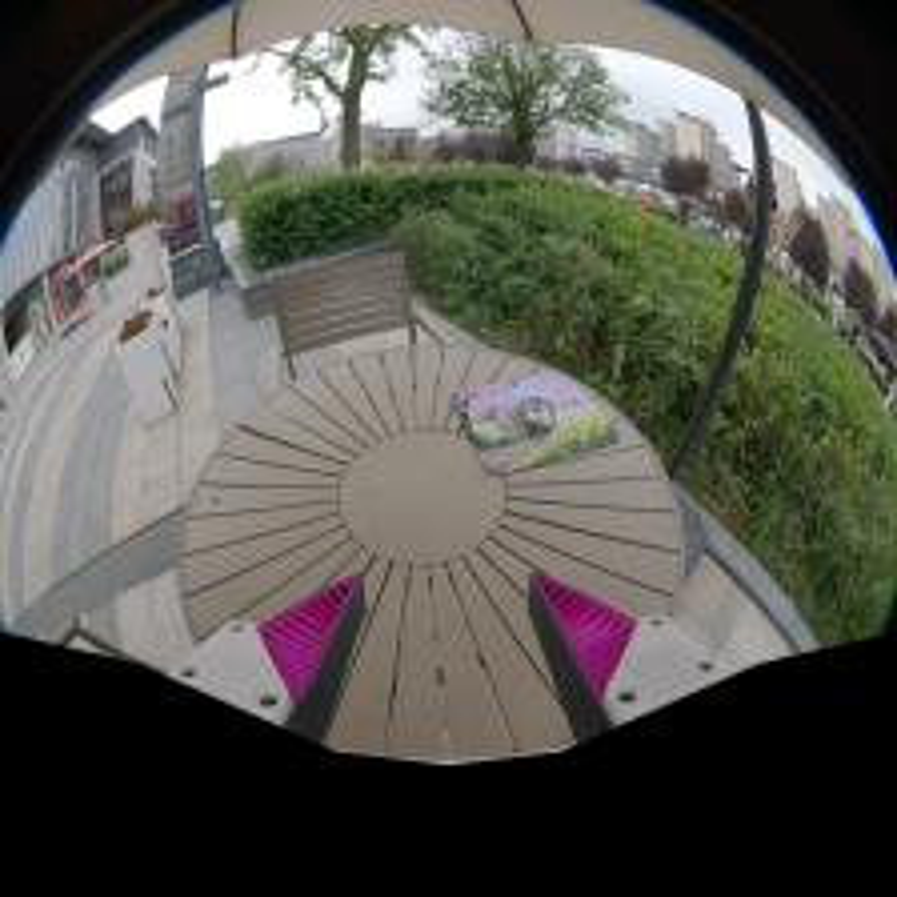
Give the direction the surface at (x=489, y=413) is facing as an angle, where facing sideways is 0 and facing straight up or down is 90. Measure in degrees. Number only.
89
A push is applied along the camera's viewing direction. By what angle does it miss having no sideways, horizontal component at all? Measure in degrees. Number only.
43
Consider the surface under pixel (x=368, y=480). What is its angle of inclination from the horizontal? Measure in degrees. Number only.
0
